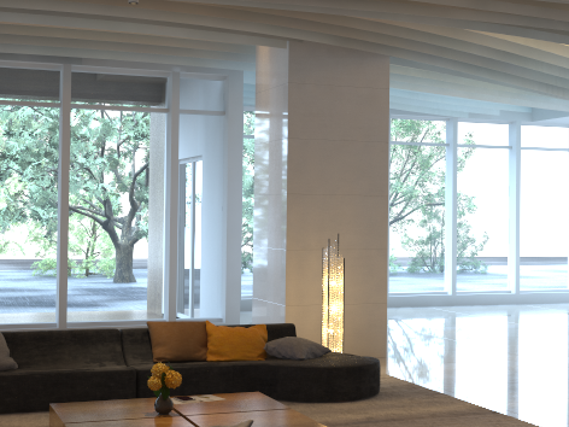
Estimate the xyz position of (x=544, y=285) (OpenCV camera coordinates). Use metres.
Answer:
(5.08, 1.41, 20.62)

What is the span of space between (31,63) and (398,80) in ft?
16.5

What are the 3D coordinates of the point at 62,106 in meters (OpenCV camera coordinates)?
(-2.78, -1.34, 13.70)

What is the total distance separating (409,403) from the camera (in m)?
9.25

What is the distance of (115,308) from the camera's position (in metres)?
14.1

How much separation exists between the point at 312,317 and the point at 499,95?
6.48 meters

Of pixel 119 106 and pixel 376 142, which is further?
pixel 119 106

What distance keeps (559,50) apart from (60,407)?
8.89 metres

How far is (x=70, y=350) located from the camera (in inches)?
379

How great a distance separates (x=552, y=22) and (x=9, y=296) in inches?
295

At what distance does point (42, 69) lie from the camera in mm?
13794

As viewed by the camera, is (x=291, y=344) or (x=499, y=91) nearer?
(x=291, y=344)

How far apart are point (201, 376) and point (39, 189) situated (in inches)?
209

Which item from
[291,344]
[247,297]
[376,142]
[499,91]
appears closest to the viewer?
[291,344]

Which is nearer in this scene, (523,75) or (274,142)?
(274,142)

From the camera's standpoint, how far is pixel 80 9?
10.1 m

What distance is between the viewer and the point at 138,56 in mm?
13273

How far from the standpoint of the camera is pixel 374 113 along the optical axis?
12.4 metres

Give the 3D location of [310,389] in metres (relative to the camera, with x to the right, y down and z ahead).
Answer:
(0.23, 1.51, 9.25)

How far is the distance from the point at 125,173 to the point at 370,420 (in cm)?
664

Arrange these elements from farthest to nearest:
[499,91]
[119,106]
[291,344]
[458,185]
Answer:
[458,185]
[499,91]
[119,106]
[291,344]

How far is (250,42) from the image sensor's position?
38.5 feet

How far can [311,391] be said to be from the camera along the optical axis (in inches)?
364
